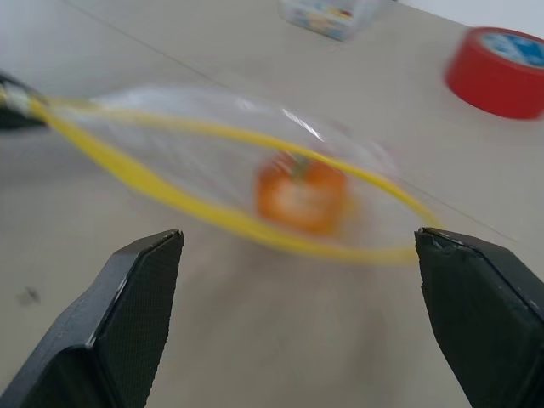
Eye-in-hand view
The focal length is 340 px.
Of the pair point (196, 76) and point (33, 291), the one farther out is point (196, 76).
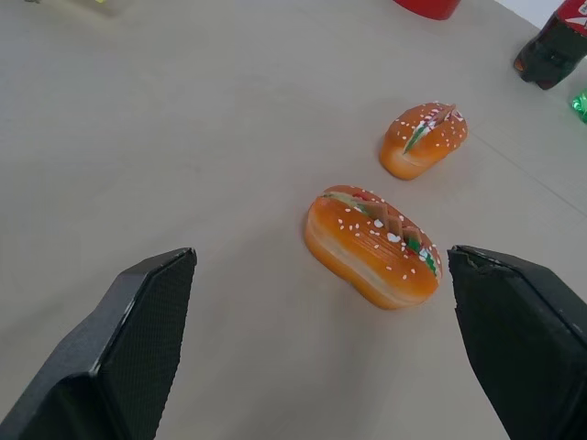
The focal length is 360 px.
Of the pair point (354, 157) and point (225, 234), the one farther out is point (354, 157).
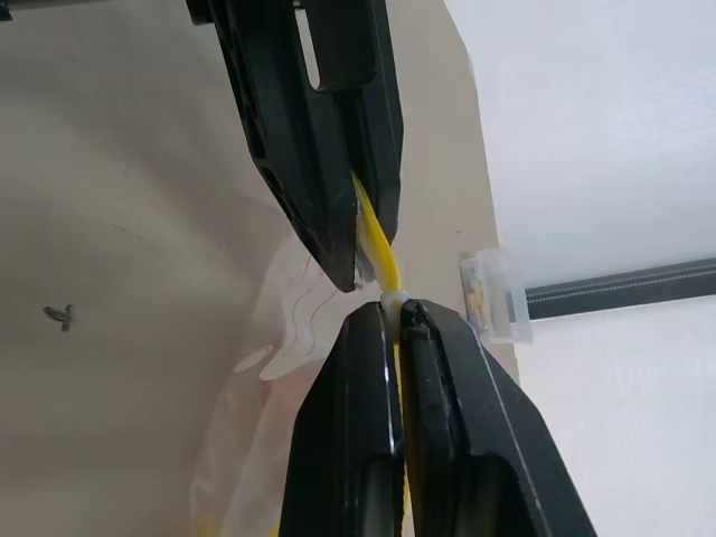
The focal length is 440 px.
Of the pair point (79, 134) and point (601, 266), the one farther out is point (601, 266).
